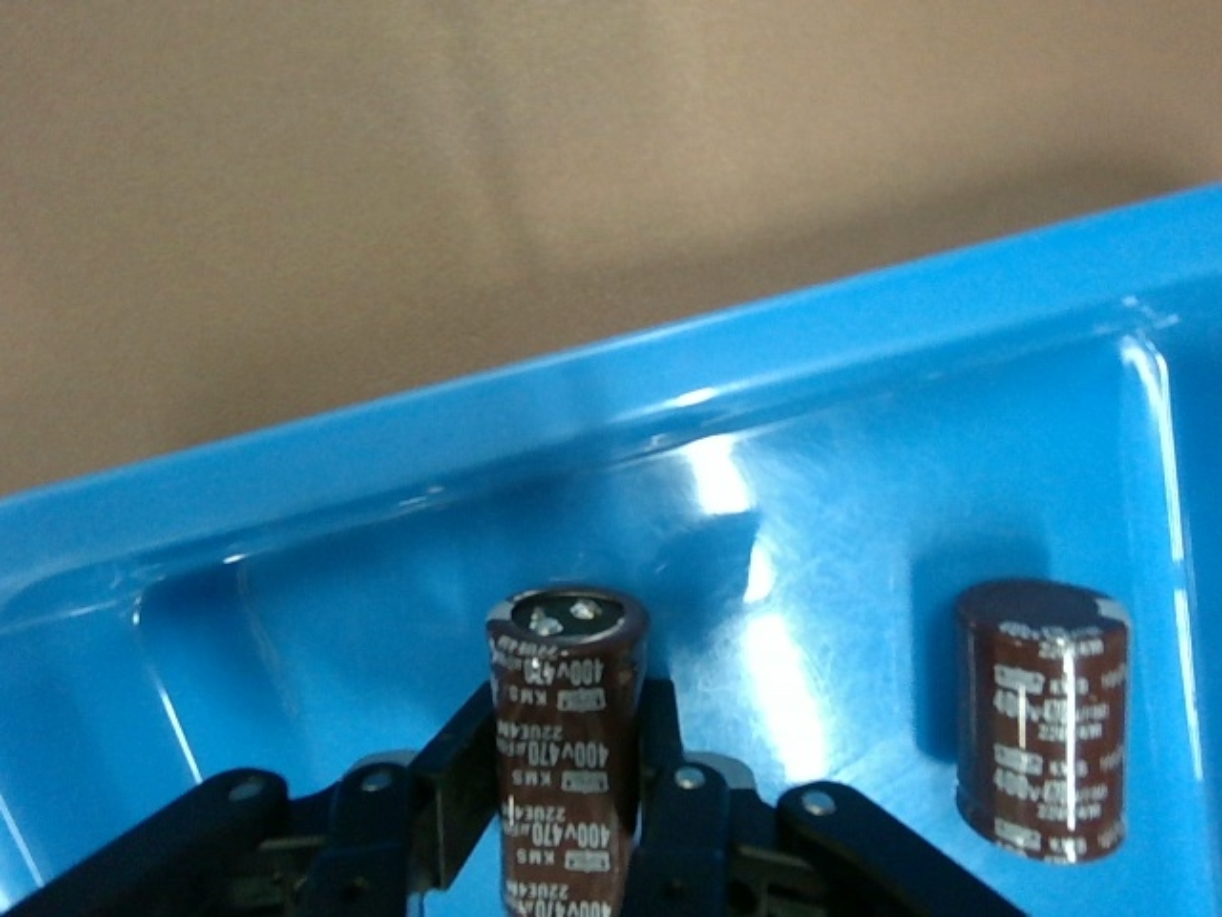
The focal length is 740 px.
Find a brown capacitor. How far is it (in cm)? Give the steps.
Location: (566, 736)
Edge pixels: (497, 750), (636, 750)
Apparent size = 636 - 497 = 139 px
Actual size: about 2.4 cm
Distance from the camera = focal length * actual size / apparent size = 740 * 2.4 / 139 = 12.8 cm
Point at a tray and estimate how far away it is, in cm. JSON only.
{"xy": [382, 478], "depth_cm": 11.4}
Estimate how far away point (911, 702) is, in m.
0.161
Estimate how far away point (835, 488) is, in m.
0.150
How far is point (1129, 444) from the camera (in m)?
0.152
